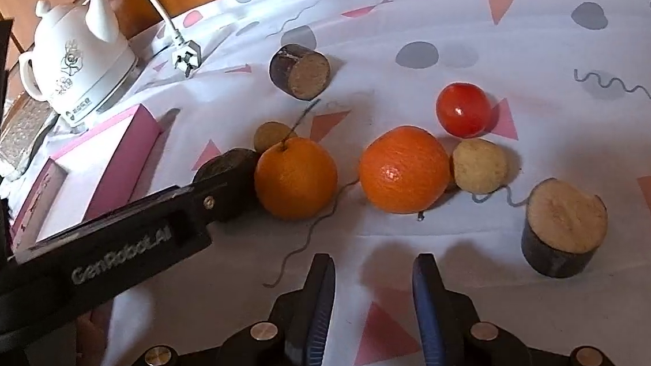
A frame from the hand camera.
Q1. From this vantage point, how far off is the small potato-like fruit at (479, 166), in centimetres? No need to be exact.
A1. 14 cm.

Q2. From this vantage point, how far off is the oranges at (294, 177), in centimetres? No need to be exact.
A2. Approximately 16 cm.

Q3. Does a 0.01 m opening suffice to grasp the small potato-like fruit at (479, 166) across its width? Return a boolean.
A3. false

